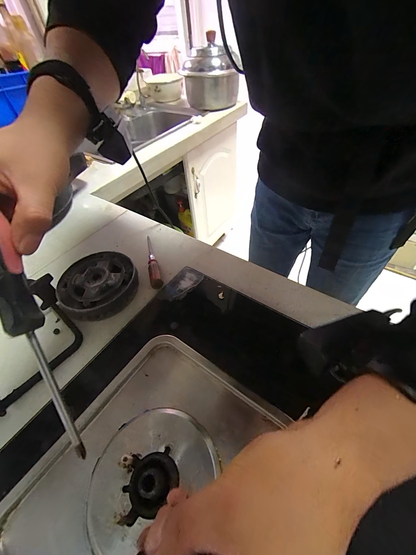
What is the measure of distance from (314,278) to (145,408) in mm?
492

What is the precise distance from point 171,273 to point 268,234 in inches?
10.37

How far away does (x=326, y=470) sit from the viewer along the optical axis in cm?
11.3

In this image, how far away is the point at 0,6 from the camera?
0.789 m

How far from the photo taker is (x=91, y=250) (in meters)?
0.475

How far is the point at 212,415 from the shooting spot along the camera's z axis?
0.917 ft

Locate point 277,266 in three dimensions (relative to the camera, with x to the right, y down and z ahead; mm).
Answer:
(172, -29, 584)

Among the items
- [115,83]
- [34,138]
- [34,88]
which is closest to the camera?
[34,138]

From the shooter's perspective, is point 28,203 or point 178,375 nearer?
point 28,203

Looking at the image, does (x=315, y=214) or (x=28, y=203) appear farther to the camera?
(x=315, y=214)

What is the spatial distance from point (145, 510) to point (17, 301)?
0.224m

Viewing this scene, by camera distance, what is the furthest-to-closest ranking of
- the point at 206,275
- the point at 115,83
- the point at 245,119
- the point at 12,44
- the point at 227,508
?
the point at 245,119 → the point at 12,44 → the point at 206,275 → the point at 115,83 → the point at 227,508

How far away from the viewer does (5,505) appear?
22.8cm

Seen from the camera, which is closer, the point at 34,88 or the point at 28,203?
the point at 28,203

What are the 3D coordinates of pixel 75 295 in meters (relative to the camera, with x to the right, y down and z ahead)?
(-0.210, 0.029, 0.370)

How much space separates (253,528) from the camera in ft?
0.352

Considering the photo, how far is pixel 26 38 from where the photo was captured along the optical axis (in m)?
0.827

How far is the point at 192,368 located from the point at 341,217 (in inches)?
13.58

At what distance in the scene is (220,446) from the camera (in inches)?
10.09

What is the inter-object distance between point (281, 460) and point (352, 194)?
1.291 ft

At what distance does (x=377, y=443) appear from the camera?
0.376ft

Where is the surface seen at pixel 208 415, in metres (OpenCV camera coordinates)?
(0.000, 0.164, 0.280)

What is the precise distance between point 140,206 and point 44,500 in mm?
1195
